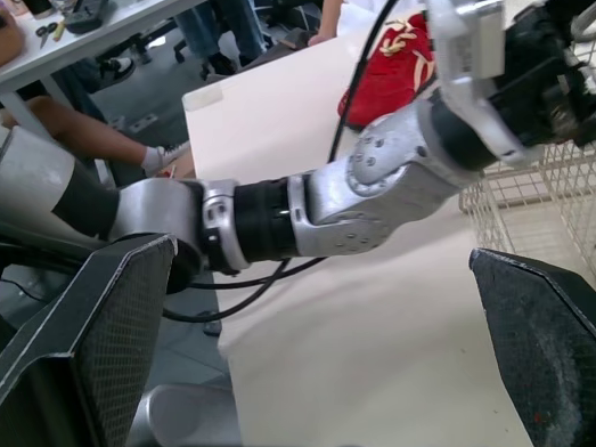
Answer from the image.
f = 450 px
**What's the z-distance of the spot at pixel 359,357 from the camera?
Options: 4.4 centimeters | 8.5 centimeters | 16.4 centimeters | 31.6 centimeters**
31.6 centimeters

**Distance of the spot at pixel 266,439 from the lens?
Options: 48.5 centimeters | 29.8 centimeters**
29.8 centimeters

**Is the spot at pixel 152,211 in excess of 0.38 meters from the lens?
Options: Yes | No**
No

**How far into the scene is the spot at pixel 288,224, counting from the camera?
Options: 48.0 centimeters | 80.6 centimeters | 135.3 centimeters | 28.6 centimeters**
28.6 centimeters

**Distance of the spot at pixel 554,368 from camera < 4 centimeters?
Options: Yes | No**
No

